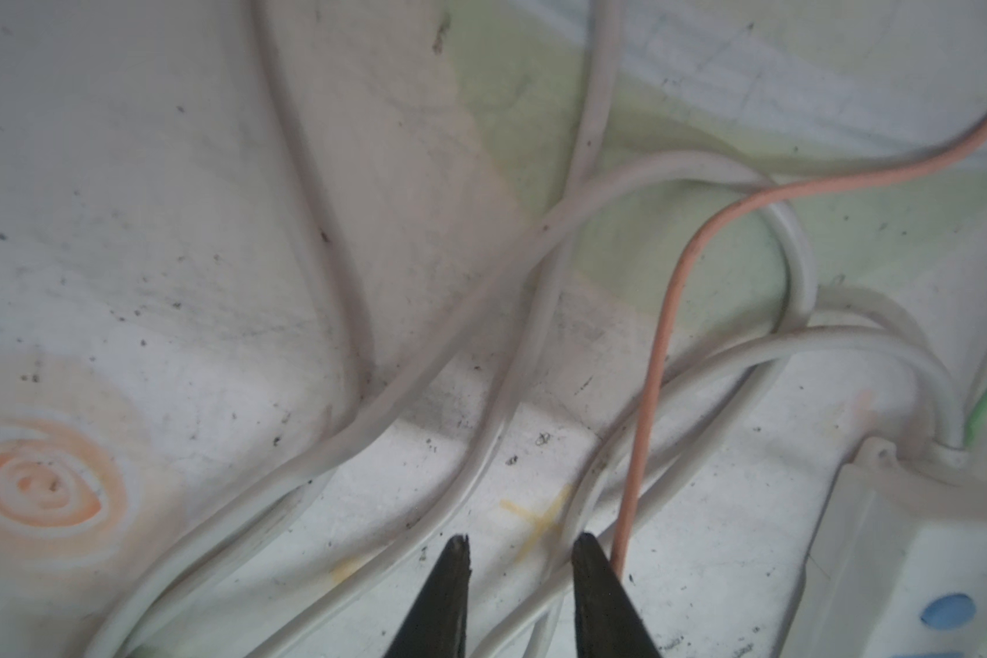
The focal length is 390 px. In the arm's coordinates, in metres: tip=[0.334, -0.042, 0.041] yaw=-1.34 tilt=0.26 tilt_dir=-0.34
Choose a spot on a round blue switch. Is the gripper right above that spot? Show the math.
Round blue switch: pixel (950, 612)
Where the gripper would land: (505, 482)
Offset right in the picture ≈ 0.144 m
Offset up in the picture ≈ -0.042 m
Picture right, in the arm's axes = (cos(yaw), sin(yaw)) = (cos(-1.34), sin(-1.34)) = (0.229, -0.973)
Picture up, in the arm's axes = (-sin(yaw), cos(yaw)) = (0.973, 0.229)
Move = offset right · picture right + offset up · picture up = 0.144 · (0.229, -0.973) + (-0.042) · (0.973, 0.229) = (-0.008, -0.150) m
New position = tip + move = (0.334, -0.042) + (-0.008, -0.150) = (0.326, -0.192) m
Length of the move = √((-0.008)² + (-0.150)²) = 0.150 m
Lined up (within 0.02 m)? 0.150 ≥ 0.02, so no
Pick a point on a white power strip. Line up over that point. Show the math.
White power strip: pixel (919, 551)
Where the gripper would land: (505, 482)
Offset right in the picture ≈ 0.123 m
Offset up in the picture ≈ -0.017 m
Picture right, in the arm's axes = (cos(yaw), sin(yaw)) = (cos(-1.34), sin(-1.34)) = (0.229, -0.973)
Picture up, in the arm's axes = (-sin(yaw), cos(yaw)) = (0.973, 0.229)
Move = offset right · picture right + offset up · picture up = 0.123 · (0.229, -0.973) + (-0.017) · (0.973, 0.229) = (0.012, -0.124) m
New position = tip + move = (0.334, -0.042) + (0.012, -0.124) = (0.346, -0.166) m
Length of the move = √(0.012² + (-0.124)²) = 0.125 m
Lined up already (within 0.02 m)? 0.125 ≥ 0.02, so no
